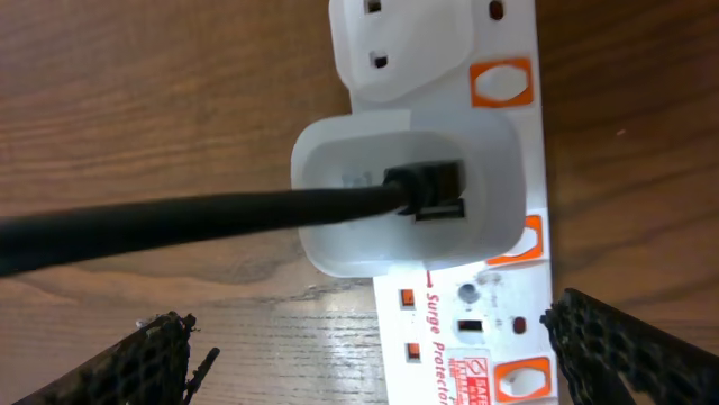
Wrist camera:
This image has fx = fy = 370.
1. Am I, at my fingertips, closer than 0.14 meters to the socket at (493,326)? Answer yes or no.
Yes
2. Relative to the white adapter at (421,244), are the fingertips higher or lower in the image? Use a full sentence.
In the image, the fingertips appear lower than the white adapter at (421,244).
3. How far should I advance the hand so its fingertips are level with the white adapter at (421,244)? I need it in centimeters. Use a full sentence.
The approach depth from the fingertips to the white adapter at (421,244) is about 1.5 centimeters.
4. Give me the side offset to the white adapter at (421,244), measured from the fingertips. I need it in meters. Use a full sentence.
Laterally, the white adapter at (421,244) lies away from the gripper tips by 0.018 meters to the right.
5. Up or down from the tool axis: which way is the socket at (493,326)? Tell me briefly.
Move the gripper down.
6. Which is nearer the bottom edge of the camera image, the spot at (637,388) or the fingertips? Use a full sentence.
The spot at (637,388) is closer to the bottom edge than the fingertips.
